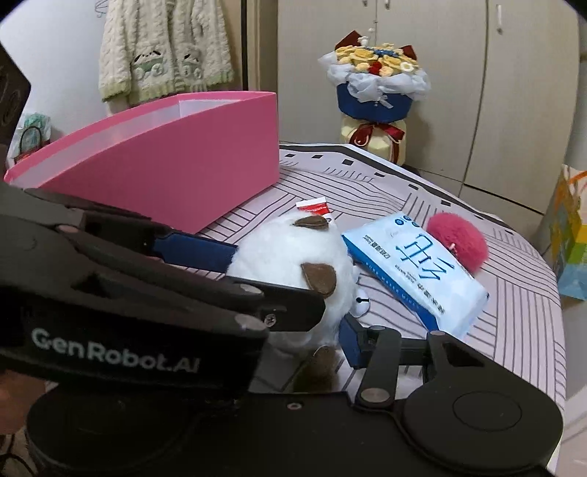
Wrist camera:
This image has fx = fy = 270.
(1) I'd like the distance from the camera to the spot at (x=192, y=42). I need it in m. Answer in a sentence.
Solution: Measured from the camera, the spot at (x=192, y=42) is 0.800 meters away.
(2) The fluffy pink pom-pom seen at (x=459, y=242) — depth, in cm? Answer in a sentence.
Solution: Along the camera's viewing axis, the fluffy pink pom-pom seen at (x=459, y=242) is 20.6 centimeters out.
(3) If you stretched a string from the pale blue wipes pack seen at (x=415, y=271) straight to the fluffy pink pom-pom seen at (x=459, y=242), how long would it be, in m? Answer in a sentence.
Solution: distance from the pale blue wipes pack seen at (x=415, y=271) to the fluffy pink pom-pom seen at (x=459, y=242) is roughly 0.063 meters
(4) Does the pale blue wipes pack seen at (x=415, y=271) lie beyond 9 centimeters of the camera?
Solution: yes
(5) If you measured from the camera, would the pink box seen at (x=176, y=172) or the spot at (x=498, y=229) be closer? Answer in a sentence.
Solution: Comparing the pink box seen at (x=176, y=172) and the spot at (x=498, y=229), the smaller distance from the camera belongs to the pink box seen at (x=176, y=172).
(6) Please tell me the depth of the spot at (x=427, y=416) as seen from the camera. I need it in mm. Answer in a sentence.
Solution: Looking through the camera, the spot at (x=427, y=416) is about 45 millimeters away.
